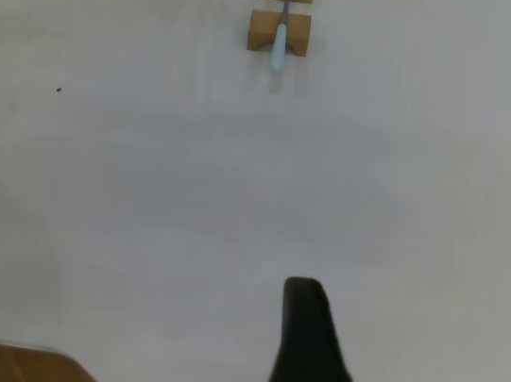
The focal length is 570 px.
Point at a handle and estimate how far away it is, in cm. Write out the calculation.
Position in the image: (277, 61)
Opposite edges: (275, 73), (281, 23)
Size in pixels = sqrt((281 - 275)**2 + (73 - 23)**2) = 50 px
Real size ~ 5.1 cm
Depth = focal length * real size / size in pixels = 570 * 5.1 / 50 = 58.1 cm
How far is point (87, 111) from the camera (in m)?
0.554
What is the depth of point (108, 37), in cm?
59.9
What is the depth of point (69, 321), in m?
0.457
